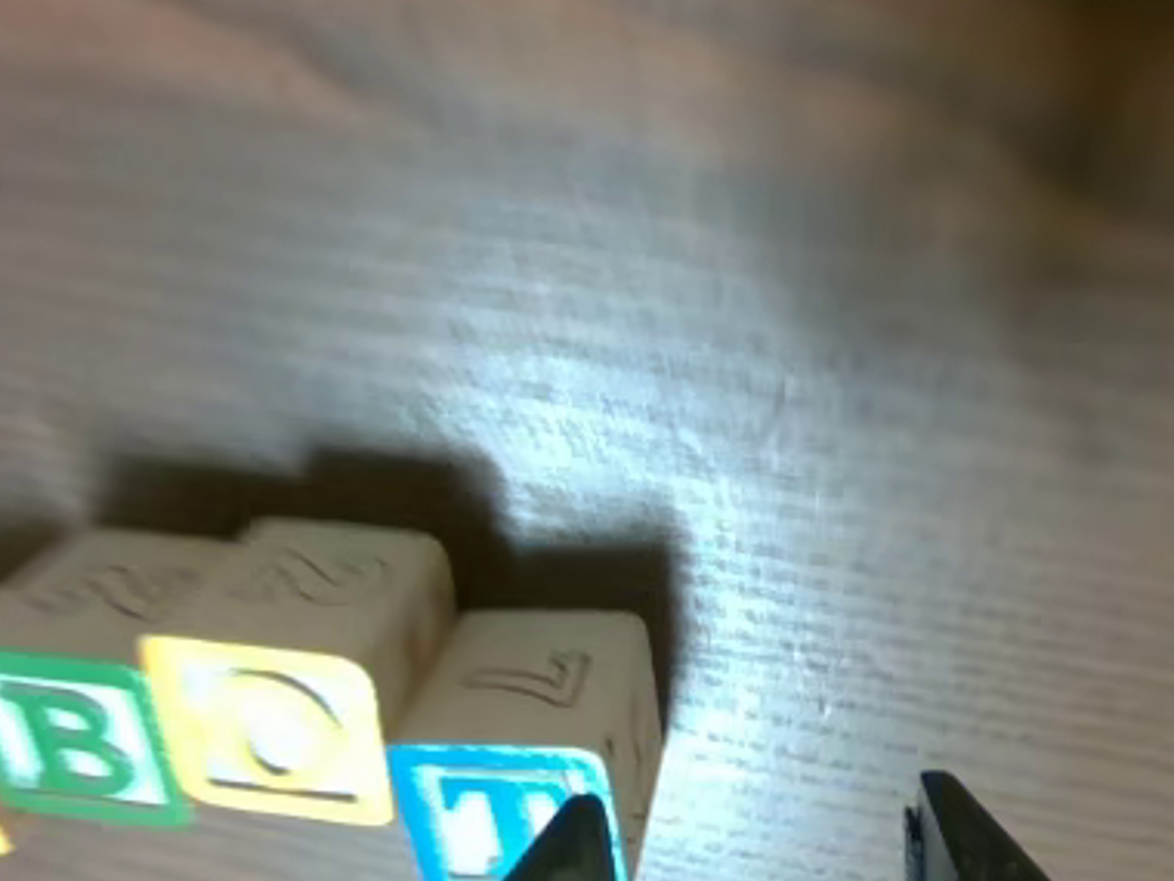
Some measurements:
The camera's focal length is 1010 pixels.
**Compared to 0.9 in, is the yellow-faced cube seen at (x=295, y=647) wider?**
Yes.

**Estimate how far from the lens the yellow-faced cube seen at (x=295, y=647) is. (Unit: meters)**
0.127 m.

